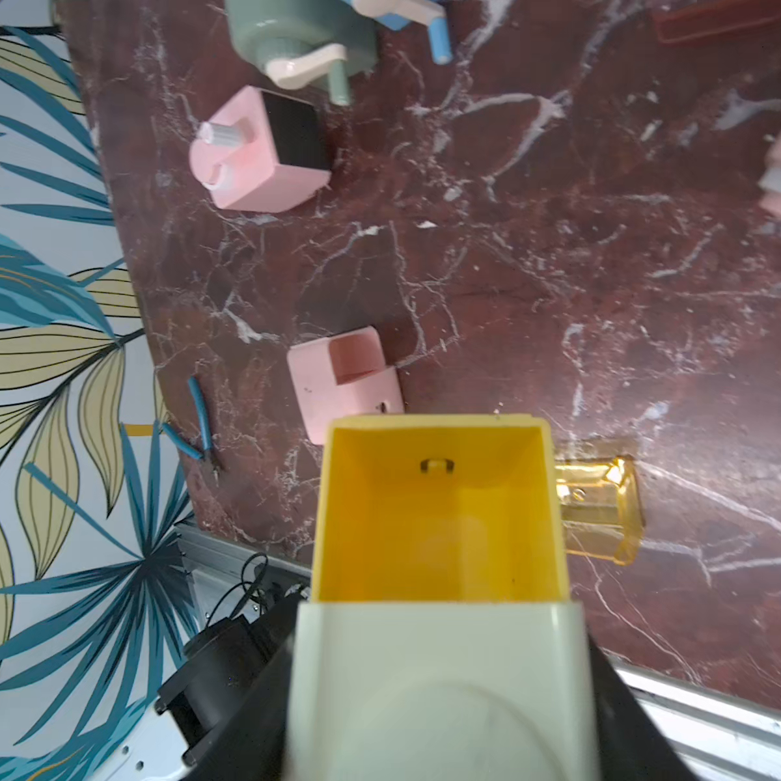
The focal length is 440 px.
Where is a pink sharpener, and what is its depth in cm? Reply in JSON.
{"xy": [258, 155], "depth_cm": 29.0}
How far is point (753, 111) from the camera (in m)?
0.199
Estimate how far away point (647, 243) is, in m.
0.235
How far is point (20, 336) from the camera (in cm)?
53.1
